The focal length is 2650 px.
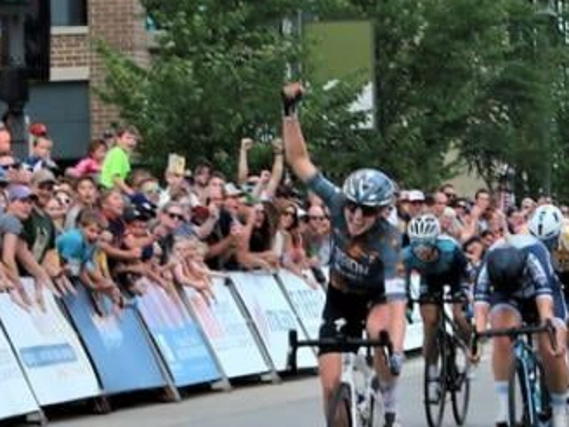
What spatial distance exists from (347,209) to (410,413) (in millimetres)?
8370

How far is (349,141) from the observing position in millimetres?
37762

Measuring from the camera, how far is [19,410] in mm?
20956

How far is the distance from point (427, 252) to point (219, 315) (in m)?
7.41

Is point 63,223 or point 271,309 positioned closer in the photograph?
point 63,223

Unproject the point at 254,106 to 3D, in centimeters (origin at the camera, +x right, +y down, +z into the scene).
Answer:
(-41, -143, 3543)

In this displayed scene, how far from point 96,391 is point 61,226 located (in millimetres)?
1525

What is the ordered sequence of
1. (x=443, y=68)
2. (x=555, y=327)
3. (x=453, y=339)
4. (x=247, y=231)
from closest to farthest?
(x=555, y=327) → (x=453, y=339) → (x=247, y=231) → (x=443, y=68)

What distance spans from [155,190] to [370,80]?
8.65 meters

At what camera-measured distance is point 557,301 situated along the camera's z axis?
721 inches

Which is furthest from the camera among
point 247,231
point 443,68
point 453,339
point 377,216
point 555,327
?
point 443,68

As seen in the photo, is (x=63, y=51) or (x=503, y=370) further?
(x=63, y=51)

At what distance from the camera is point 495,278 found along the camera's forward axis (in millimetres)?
17400

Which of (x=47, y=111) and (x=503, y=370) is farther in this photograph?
(x=47, y=111)

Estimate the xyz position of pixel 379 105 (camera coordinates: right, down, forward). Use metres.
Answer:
(1.46, -1.68, 41.03)

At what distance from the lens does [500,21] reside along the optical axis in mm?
42985

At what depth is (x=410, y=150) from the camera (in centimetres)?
3994

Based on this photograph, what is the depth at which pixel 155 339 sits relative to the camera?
2482 centimetres

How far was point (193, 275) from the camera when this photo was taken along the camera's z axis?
2613cm

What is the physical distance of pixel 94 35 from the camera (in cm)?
4225

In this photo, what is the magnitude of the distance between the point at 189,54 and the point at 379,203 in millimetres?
22250

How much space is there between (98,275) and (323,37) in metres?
13.8

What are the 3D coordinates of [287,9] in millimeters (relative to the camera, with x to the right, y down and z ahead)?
(37, -2879, 37401)
